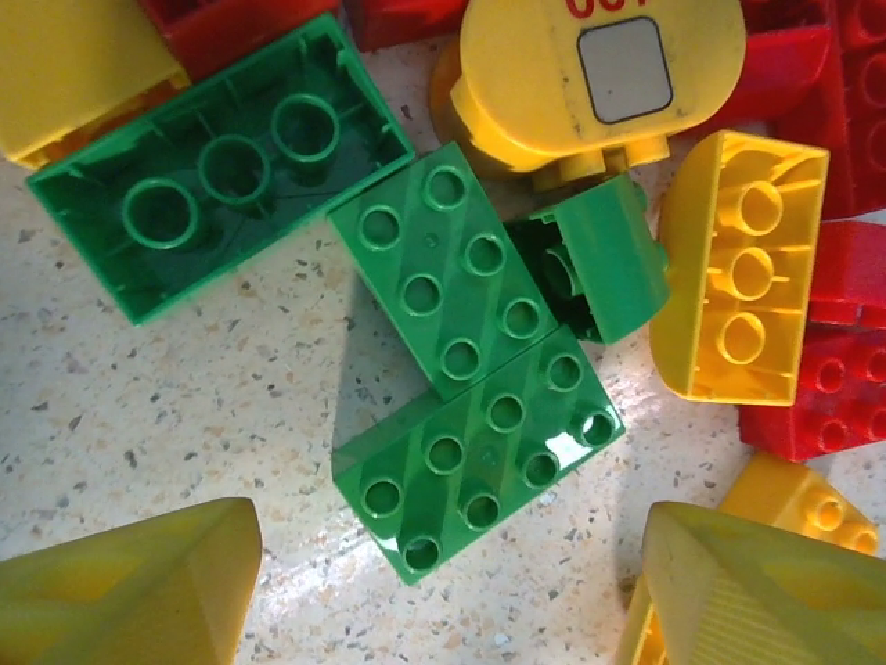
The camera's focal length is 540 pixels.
(1) Looking at this photo, which direction (right or left) should the gripper shift to avoid the yellow lego brick at <742, 201>?
Solution: Left.
(2) To place the yellow lego brick at <742, 201> at the green brick at <425, 238>, which direction across the image would it travel, left or right?
Solution: Left.
(3) How should the gripper move laterally to line up with the green lego at <269, 144>: to the right or to the left?
Solution: Left.
(4) gripper needs to back off from the green brick at <425, 238> — up or down in the frame?
Solution: Down.
